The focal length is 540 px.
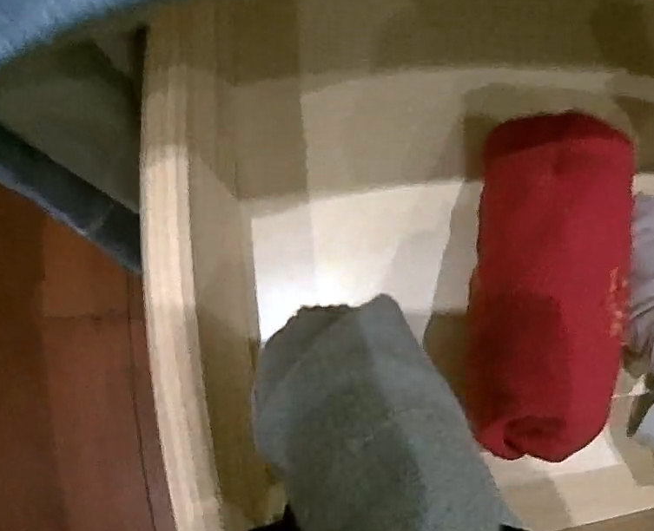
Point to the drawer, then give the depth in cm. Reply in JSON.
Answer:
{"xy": [188, 280], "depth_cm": 15.1}

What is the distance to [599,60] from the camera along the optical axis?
22.6 centimetres

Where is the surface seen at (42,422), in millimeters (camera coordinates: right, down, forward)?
(-336, 169, 540)

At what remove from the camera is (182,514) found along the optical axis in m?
0.14

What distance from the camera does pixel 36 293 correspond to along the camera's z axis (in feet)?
1.86

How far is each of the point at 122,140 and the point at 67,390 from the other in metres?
0.47

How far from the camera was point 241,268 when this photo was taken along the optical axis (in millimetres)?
210

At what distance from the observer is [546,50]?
0.23 metres

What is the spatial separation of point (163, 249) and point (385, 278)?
98mm

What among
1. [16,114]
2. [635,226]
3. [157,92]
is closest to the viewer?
[16,114]

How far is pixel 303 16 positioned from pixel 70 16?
6.84 inches

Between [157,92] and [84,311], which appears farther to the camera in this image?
[84,311]

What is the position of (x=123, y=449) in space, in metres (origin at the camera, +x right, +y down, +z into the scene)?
(-0.226, 0.192, 0.528)

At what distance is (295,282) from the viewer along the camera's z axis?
0.22 m

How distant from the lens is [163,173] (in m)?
0.15

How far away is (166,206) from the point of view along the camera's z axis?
6.02 inches

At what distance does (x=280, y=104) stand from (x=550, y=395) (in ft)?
0.54

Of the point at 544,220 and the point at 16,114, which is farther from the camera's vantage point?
the point at 544,220
